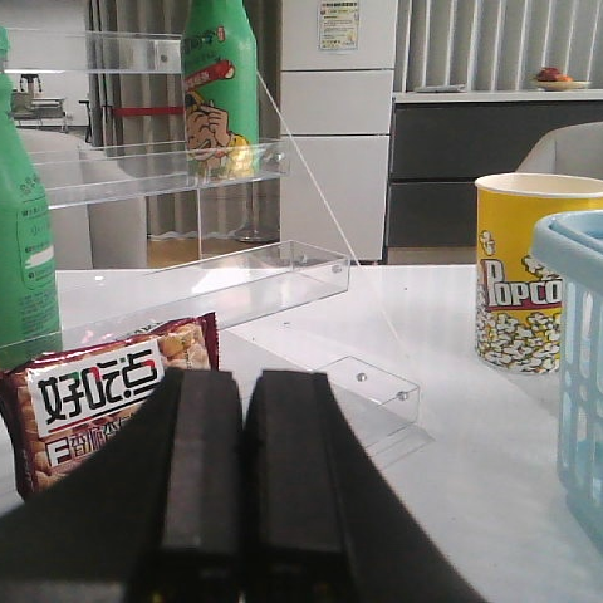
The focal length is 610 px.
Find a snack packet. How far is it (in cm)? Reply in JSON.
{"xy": [63, 402], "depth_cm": 35.5}
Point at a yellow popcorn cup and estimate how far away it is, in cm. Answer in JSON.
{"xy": [518, 295], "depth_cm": 55.3}
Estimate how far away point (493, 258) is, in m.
0.565
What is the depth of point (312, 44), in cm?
311.0
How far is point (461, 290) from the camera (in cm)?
79.2
